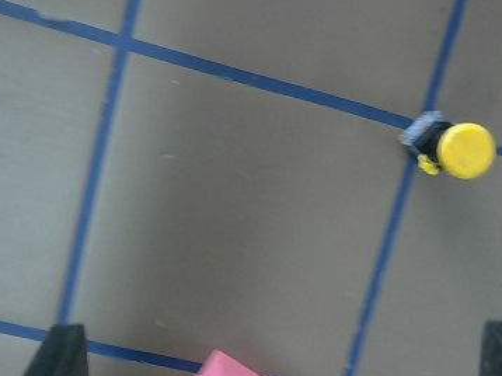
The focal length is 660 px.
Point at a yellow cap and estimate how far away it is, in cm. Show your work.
Pixel: (466, 149)
Endpoints: (446, 170), (486, 130)
Apparent size = sqrt((486 - 446)**2 + (170 - 130)**2) = 57 px
Actual size ~ 3.7 cm
Depth = focal length * actual size / apparent size = 660 * 3.7 / 57 = 42.8 cm
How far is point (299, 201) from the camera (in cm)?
51.4
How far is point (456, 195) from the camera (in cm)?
52.7
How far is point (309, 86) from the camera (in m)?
0.50
